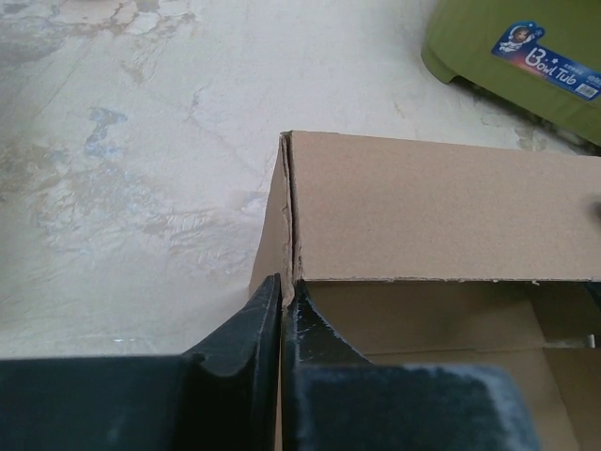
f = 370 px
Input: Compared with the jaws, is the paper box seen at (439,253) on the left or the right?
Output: Right
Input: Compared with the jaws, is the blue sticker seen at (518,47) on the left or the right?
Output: Right
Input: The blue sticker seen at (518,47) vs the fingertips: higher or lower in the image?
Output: Higher
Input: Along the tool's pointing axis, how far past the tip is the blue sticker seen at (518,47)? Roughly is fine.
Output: Approximately 30 centimeters
